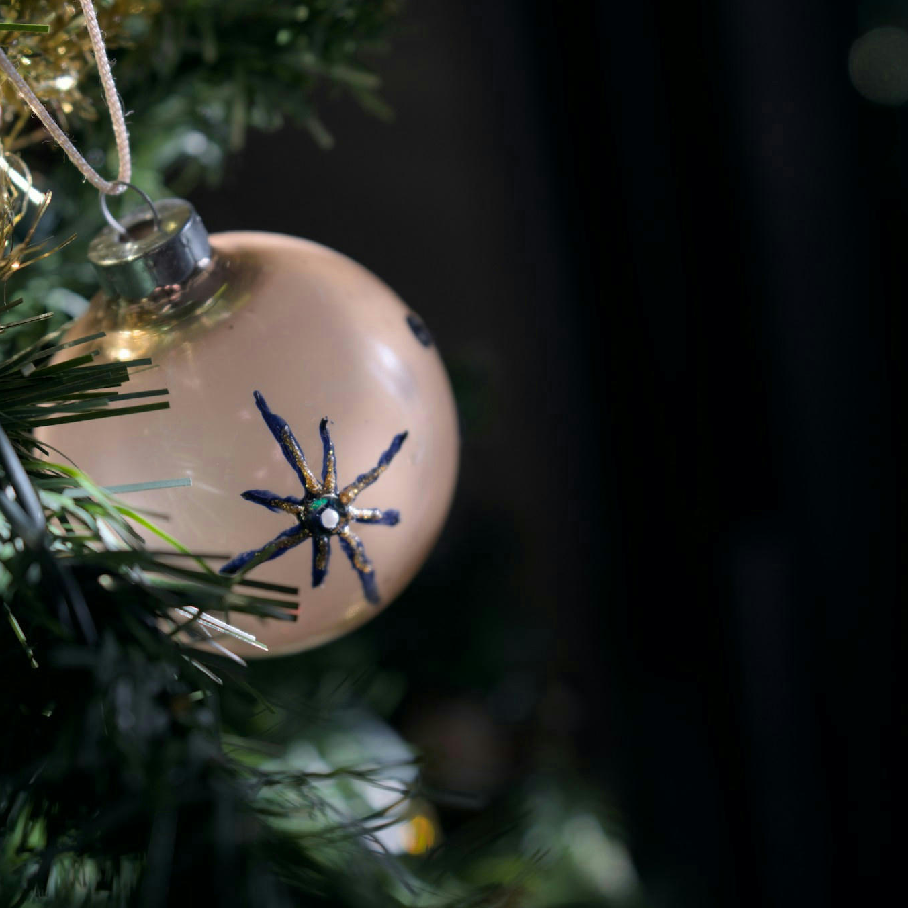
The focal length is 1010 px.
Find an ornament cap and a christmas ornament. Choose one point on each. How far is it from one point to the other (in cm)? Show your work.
Ornament cap: pixel (151, 250), depth ~ 14.1 cm
Christmas ornament: pixel (243, 397), depth ~ 13.6 cm
Gap across the image ~ 2.5 cm
Depth gap = 14.1 - 13.6 = 0.5 cm
Total distance = sqrt(gap across the image**2 + depth gap**2) = sqrt(2.5**2 + 0.5**2) = 2.5 cm
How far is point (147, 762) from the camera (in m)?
0.093
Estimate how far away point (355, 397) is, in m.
0.140
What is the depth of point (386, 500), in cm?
14.7
